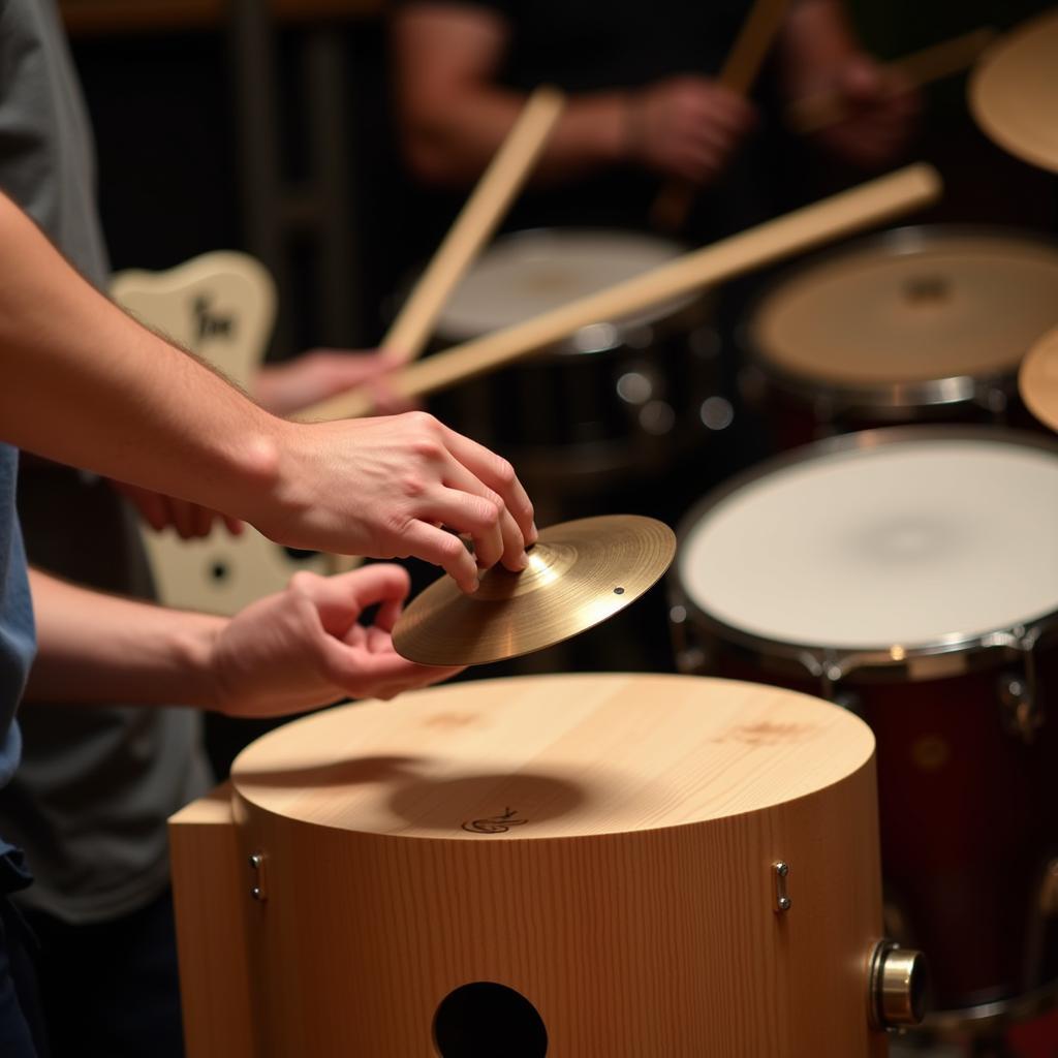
Check the length of the drumstick @ <660, 285>. Round it. Write numbers in words.
Answer:
Thirty-nine centimetres
What depth does the camera see the drumstick @ <660, 285> at? Round it. Write numbers in words.
Answer:
One hundred forty-eight centimetres
